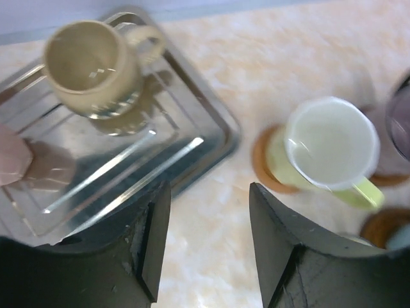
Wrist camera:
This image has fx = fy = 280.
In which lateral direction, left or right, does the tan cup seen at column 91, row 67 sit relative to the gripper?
Left.
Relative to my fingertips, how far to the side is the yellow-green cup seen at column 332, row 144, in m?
Right by 0.121 m.
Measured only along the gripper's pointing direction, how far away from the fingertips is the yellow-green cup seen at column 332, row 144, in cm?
9.8 cm.
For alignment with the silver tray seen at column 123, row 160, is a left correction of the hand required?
Yes.
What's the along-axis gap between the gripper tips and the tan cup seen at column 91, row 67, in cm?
22.8 cm.
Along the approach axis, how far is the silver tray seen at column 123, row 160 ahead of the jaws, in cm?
14.1 cm.
